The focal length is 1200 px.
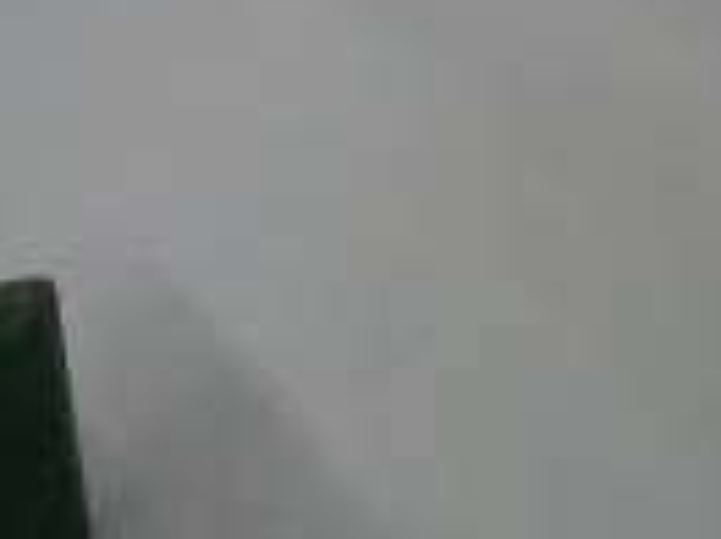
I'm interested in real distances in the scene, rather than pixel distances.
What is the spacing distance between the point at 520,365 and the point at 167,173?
3.9 centimetres

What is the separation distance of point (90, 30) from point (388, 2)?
0.030m

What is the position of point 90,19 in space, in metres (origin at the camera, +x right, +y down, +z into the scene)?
(-0.027, -0.026, 0.127)

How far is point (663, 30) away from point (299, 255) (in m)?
0.042

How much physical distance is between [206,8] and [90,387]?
0.134 feet

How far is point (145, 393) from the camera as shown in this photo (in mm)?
110

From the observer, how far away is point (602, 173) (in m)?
0.111

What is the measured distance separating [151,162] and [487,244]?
0.034 meters

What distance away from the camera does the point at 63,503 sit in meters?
0.098

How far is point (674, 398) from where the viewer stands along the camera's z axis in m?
0.101

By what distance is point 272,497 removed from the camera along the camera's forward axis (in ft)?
0.342

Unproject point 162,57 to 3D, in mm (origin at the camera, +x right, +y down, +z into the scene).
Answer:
(-19, -21, 124)

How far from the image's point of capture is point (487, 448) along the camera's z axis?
0.102 metres

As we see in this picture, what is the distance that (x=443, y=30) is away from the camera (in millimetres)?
120

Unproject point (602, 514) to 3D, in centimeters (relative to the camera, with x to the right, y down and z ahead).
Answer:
(2.0, 2.0, 9.8)

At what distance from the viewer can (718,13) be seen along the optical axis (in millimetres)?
117

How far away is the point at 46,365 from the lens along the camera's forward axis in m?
0.086
